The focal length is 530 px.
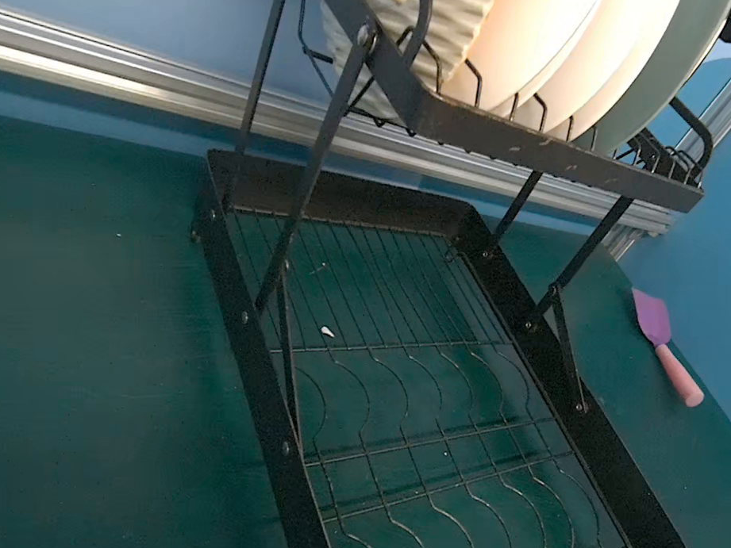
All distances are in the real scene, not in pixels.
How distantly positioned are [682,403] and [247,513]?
1.825 ft

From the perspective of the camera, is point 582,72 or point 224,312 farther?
point 224,312

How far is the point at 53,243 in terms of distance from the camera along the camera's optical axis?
42.8cm

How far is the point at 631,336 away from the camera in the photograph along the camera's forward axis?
0.67 m

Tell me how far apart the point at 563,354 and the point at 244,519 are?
11.37 inches

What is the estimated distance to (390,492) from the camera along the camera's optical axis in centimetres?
37.5

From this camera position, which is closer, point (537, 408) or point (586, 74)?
point (586, 74)

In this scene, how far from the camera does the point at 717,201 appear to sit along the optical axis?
720 millimetres

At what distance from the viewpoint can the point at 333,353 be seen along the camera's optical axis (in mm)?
445

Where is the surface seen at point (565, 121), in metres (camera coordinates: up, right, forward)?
(0.072, 0.103, 0.270)

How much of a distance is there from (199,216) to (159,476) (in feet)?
0.63

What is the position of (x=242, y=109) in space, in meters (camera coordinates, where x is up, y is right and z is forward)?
(0.124, -0.096, 0.501)

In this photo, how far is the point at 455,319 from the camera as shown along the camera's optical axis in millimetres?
534

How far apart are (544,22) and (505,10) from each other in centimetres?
1.9

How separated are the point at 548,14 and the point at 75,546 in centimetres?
33.1

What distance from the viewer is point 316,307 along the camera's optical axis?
1.551ft

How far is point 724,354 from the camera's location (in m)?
0.69

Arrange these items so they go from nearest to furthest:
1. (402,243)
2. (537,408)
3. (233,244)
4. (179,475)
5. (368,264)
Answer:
(179,475)
(233,244)
(537,408)
(368,264)
(402,243)

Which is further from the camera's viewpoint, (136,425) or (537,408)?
(537,408)

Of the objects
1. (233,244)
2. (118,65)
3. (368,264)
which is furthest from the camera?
(368,264)

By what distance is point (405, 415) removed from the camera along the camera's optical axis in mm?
429

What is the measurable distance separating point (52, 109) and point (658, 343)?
68.9cm

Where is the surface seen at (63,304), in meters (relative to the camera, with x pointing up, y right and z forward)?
(-0.023, -0.189, 0.396)
